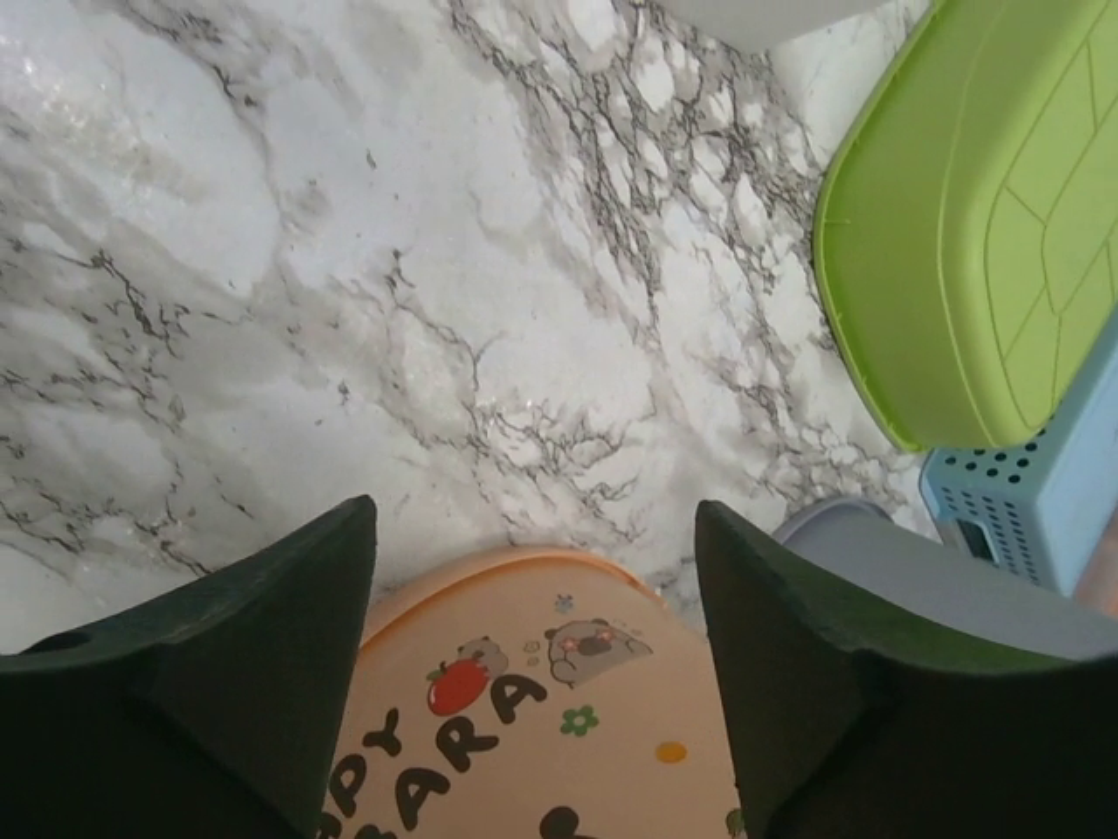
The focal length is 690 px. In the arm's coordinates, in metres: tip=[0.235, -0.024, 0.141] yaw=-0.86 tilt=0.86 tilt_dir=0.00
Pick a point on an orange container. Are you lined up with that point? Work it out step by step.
Orange container: pixel (533, 698)
Where the gripper would land if lowered vertically: (328, 405)
Error right in the picture: about 0.025 m
Error up in the picture: about -0.082 m
Picture right, in the arm's axes = (cos(yaw), sin(yaw)) = (cos(-0.86), sin(-0.86)) = (0.652, -0.758)
Picture up, in the arm's axes = (-sin(yaw), cos(yaw)) = (0.758, 0.652)
Move = error right * picture right + error up * picture up = 0.025 * (0.652, -0.758) + (-0.082) * (0.758, 0.652) = (-0.046, -0.072) m
New position = tip + move = (0.235, -0.024) + (-0.046, -0.072) = (0.189, -0.096) m
Length of the move = sqrt((-0.046)^2 + (-0.072)^2) = 0.085 m
Lined up (within 0.02 m)? 0.085 >= 0.02, so no
